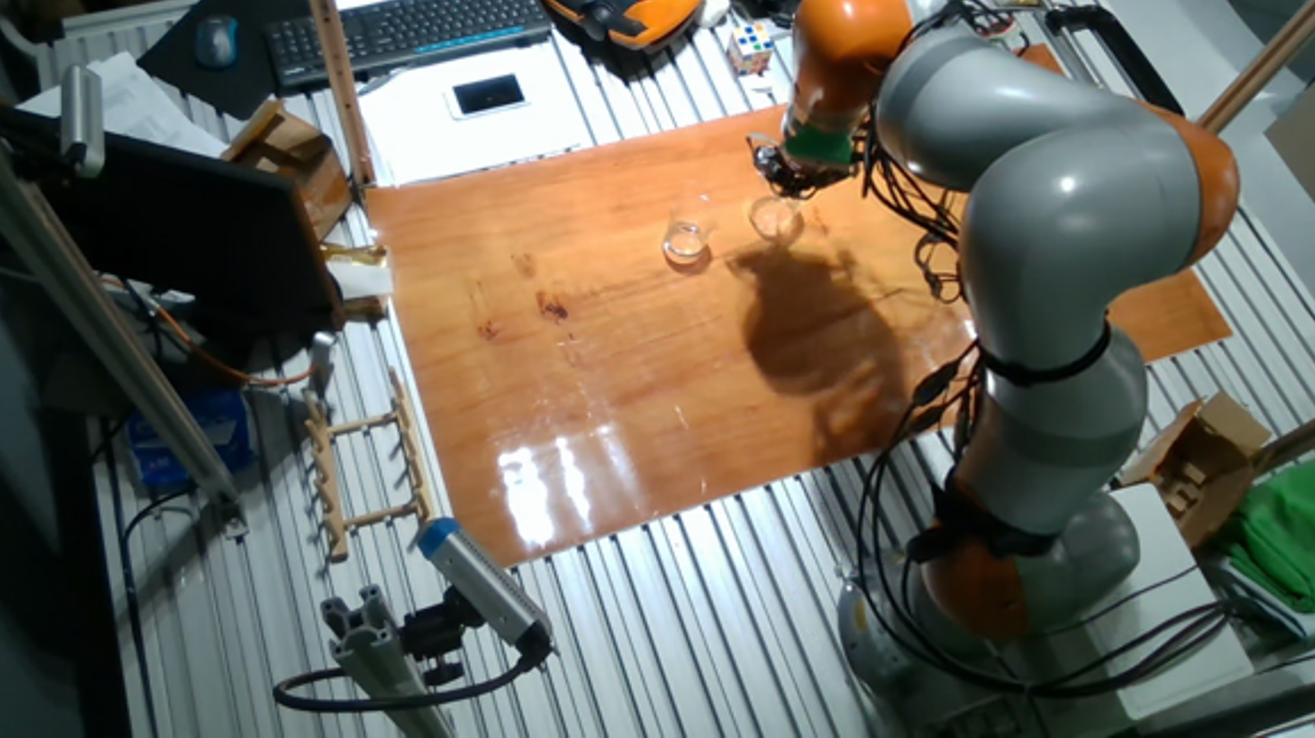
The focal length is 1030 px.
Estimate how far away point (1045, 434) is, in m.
0.87
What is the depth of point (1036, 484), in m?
0.90
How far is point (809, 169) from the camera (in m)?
1.32
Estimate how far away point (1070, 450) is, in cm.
86.8
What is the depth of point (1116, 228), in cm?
74.5
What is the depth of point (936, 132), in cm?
90.5
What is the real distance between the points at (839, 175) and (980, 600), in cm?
62.9
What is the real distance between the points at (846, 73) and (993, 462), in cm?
42.2
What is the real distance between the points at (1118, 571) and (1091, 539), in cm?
4.1
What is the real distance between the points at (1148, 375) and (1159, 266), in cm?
13.4
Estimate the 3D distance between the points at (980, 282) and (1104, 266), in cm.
8.9
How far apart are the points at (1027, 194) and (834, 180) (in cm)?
64.6
